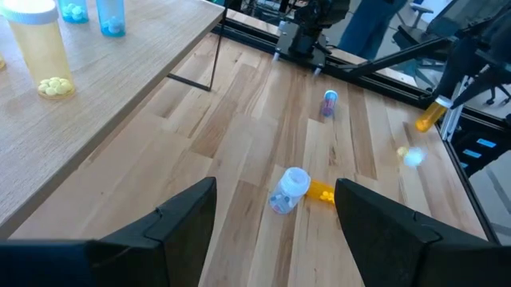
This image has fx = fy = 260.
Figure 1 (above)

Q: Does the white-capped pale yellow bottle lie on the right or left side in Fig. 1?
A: left
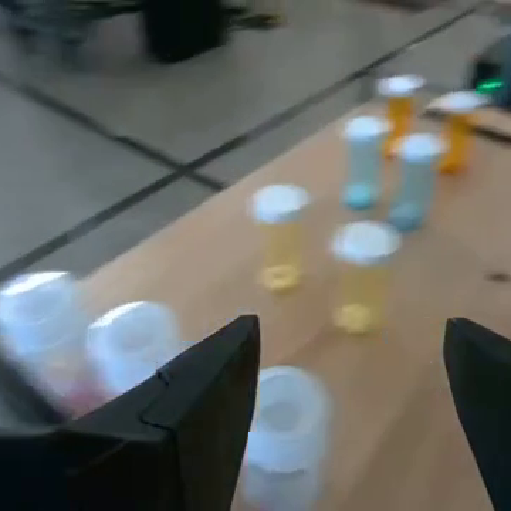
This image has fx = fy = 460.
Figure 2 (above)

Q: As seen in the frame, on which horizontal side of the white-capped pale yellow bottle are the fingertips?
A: left
